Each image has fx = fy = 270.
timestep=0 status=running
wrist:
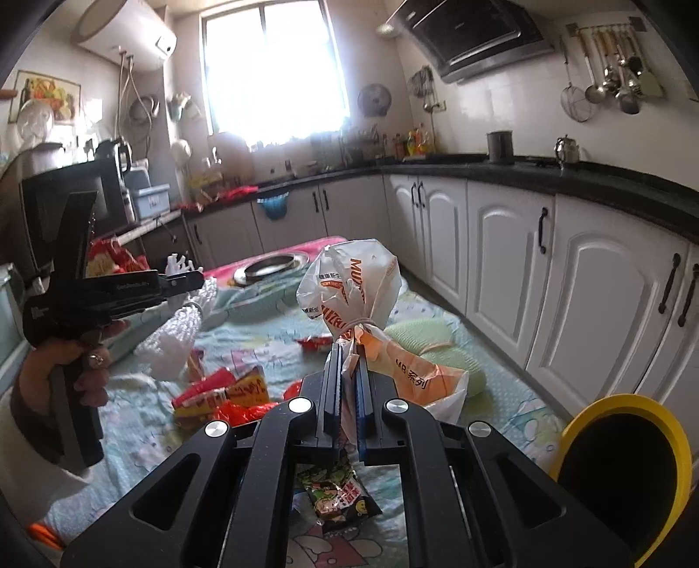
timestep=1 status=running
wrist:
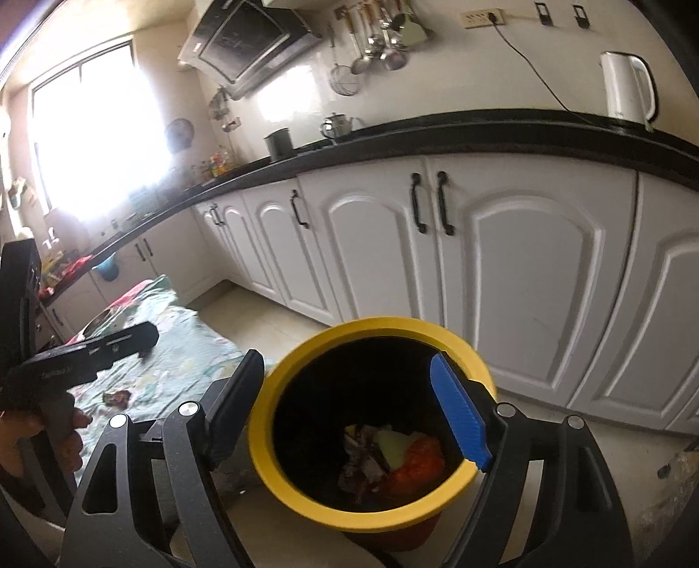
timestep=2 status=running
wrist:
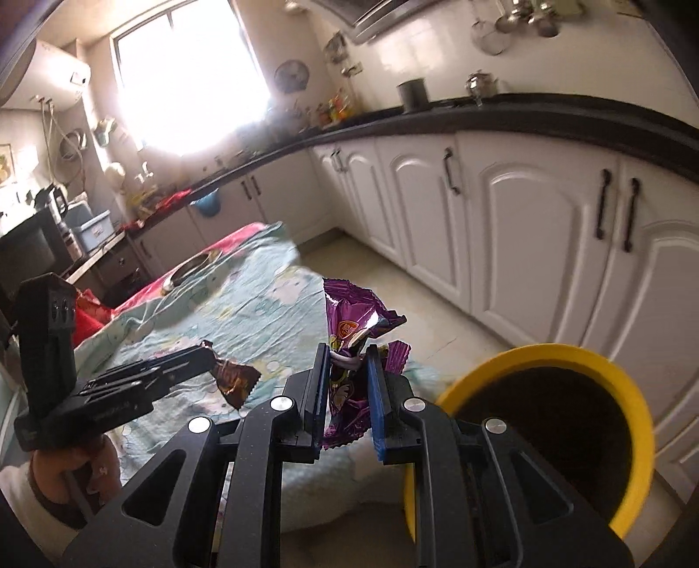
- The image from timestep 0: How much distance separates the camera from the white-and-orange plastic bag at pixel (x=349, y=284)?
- Depth: 14.5 centimeters.
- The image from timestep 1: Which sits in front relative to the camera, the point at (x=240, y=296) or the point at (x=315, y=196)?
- That's the point at (x=315, y=196).
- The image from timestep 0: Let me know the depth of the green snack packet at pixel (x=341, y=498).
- It's roughly 16.1 centimeters from the lens.
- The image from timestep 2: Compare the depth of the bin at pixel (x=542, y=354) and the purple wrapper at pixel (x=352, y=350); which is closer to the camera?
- The purple wrapper is in front.
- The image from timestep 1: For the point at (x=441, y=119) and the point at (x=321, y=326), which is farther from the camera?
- That would be the point at (x=321, y=326).
